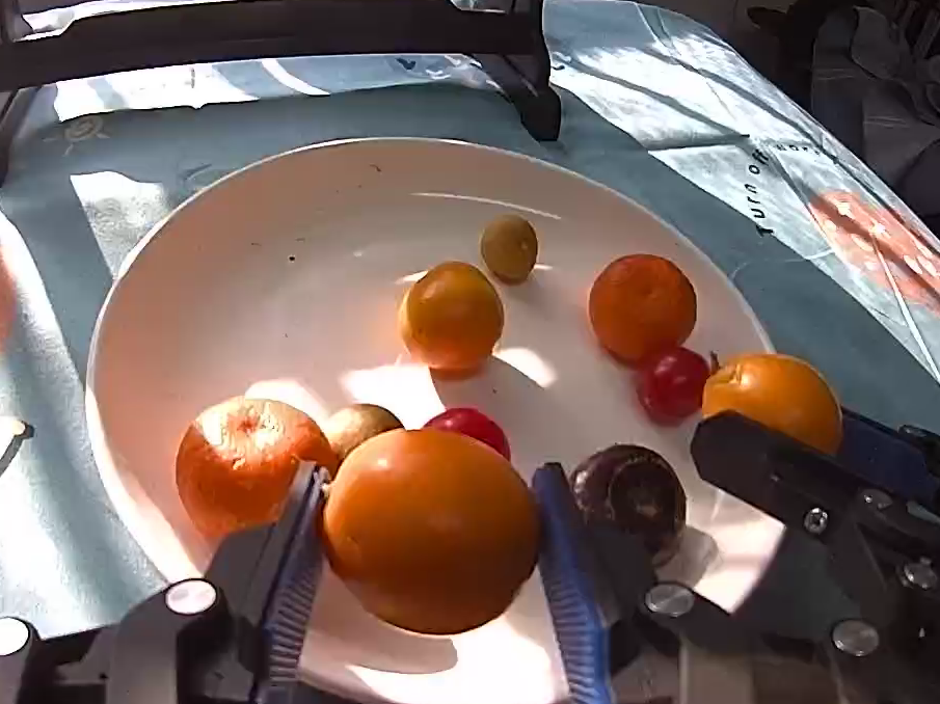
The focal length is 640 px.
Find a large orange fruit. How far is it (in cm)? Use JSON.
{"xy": [430, 525], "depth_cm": 9.8}
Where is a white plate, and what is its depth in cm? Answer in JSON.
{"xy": [269, 287], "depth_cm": 26.1}
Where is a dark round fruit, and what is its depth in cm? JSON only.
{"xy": [626, 488], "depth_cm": 18.6}
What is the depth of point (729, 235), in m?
0.333
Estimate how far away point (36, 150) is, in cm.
31.3
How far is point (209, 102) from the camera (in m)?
0.369
